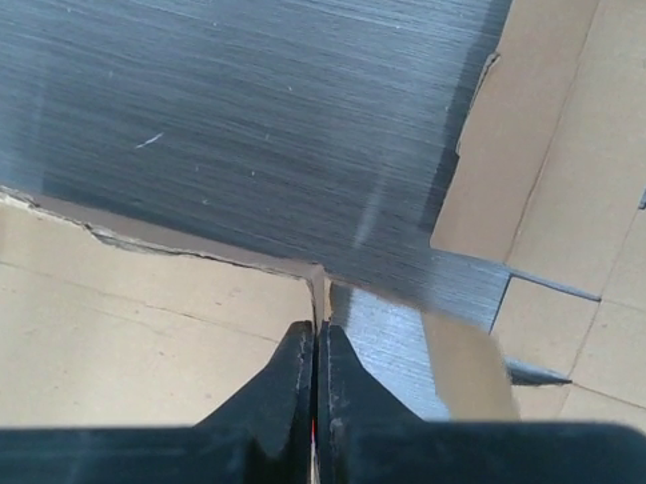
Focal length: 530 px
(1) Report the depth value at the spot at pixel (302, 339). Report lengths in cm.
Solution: 12.5 cm
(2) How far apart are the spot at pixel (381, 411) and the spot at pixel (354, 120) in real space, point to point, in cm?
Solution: 29.3 cm
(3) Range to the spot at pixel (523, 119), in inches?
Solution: 13.0 in
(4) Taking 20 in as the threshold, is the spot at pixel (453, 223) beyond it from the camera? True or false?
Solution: False
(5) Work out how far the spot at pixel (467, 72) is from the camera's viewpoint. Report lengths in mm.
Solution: 335 mm
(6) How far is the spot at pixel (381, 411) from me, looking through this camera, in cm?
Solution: 8.2 cm
